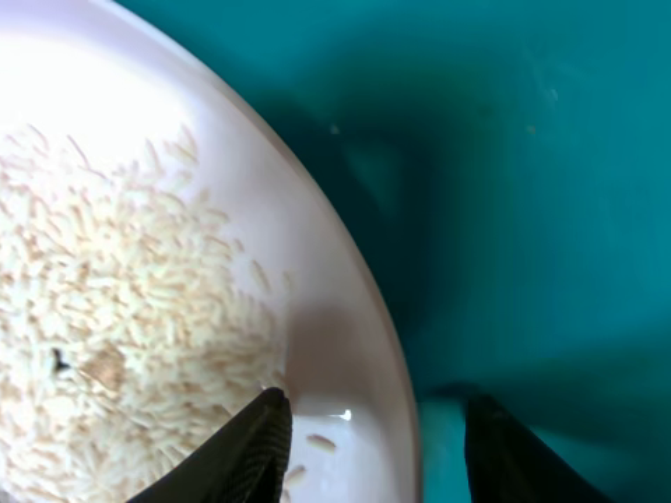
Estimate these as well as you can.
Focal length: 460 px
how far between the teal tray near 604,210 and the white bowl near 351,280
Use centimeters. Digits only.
5.2
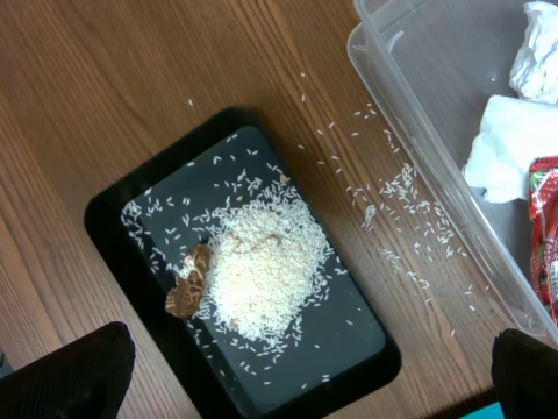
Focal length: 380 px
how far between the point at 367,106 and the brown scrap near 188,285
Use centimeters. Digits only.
23.2
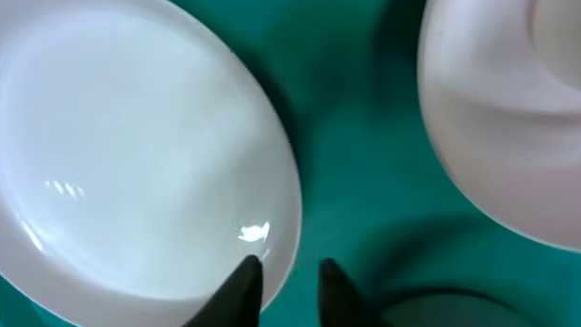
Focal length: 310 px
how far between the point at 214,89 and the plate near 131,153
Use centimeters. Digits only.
5.8
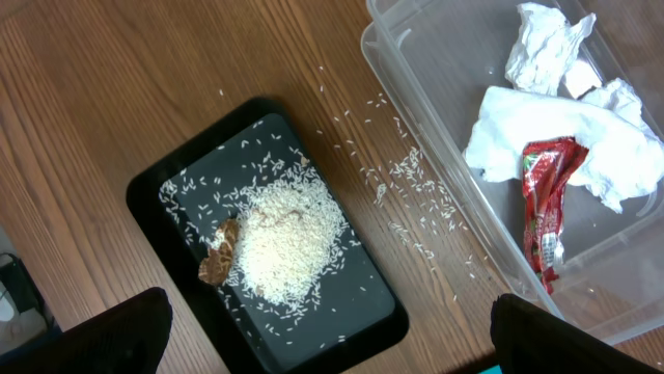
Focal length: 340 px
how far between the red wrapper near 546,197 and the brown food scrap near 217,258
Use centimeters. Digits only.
31.9
